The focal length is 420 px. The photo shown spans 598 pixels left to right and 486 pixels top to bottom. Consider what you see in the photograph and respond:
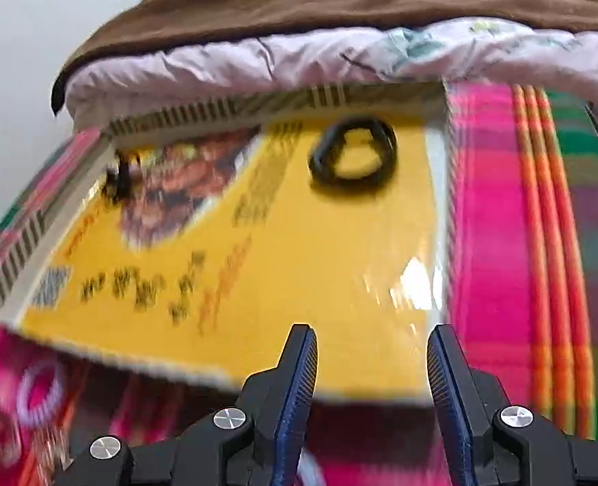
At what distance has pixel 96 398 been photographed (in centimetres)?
21.8

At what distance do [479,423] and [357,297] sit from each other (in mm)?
141

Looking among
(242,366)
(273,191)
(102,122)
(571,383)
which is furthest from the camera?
(102,122)

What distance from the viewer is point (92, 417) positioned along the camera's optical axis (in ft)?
0.69

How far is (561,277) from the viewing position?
0.604 ft

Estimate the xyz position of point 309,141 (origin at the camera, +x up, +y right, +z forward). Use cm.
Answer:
(7.6, 0.7, 31.1)

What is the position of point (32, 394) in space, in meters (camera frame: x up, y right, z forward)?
(-0.101, -0.187, 0.232)

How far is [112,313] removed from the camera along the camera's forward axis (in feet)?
0.83

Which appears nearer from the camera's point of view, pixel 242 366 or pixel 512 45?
pixel 242 366

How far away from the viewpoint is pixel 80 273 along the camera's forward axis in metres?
0.29

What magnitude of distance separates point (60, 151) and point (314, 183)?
383mm

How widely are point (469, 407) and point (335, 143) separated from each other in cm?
22.8

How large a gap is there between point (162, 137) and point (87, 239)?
123mm

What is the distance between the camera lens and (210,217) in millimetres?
285

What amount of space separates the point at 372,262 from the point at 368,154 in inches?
3.69

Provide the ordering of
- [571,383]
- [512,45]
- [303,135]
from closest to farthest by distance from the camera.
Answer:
[571,383], [303,135], [512,45]

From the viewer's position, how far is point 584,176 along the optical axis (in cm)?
22.0

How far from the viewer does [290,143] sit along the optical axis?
1.043 feet

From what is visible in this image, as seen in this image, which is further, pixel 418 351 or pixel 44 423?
pixel 44 423

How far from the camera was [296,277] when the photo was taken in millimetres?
231

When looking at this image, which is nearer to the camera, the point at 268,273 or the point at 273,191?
the point at 268,273

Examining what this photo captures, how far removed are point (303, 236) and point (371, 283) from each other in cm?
5.4

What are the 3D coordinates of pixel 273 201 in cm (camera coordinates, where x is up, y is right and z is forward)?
(2.7, -1.7, 27.6)
